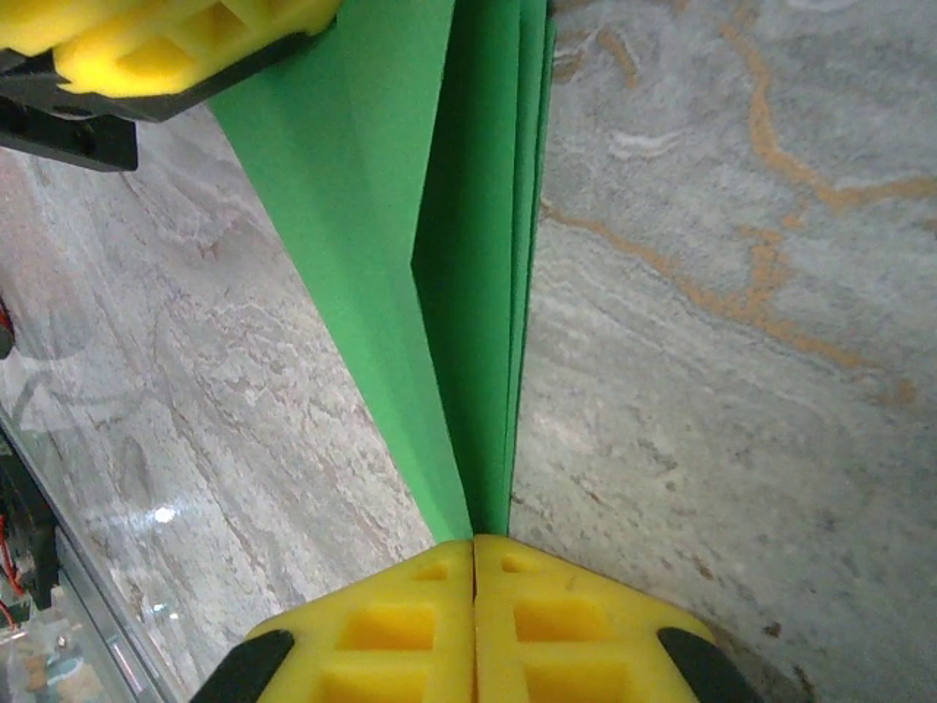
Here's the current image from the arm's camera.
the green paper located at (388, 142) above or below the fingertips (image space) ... above
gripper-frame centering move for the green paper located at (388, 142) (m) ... 0.015 left, 0.063 up
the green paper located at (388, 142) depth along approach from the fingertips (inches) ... 1.3
